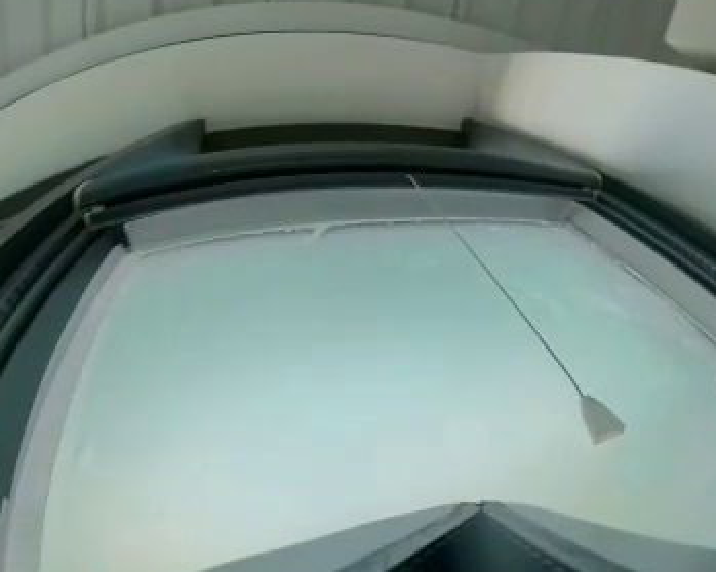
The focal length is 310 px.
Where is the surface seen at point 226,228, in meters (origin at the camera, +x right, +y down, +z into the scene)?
(-0.183, -0.082, 0.460)

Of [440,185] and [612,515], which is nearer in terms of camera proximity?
[612,515]

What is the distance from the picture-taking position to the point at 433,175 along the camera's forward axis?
43.3 centimetres

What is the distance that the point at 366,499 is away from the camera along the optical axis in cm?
15.2

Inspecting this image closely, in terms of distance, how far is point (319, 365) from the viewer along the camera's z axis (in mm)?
246

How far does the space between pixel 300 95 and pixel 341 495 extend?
1.141 m

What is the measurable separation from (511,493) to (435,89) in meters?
1.226

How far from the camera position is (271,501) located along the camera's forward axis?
0.158 meters

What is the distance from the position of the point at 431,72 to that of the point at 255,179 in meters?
0.915

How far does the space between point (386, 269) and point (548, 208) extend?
36.5 cm

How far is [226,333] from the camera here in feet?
0.946

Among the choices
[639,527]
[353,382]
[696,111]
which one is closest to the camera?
[639,527]

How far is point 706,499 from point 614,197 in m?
0.529

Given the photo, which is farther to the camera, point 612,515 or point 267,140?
point 267,140

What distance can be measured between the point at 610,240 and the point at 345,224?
0.447 meters

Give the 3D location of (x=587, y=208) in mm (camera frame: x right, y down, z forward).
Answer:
(411, -172, 481)

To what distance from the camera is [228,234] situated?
46.2 cm

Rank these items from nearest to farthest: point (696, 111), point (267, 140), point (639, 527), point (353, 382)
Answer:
point (639, 527) < point (353, 382) < point (696, 111) < point (267, 140)

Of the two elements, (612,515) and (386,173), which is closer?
(612,515)

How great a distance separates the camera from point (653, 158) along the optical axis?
15.66 inches

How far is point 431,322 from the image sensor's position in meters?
0.283

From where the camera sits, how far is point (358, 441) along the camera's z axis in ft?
0.608

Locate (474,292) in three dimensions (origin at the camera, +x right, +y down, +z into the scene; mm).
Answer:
(126, 4, 327)
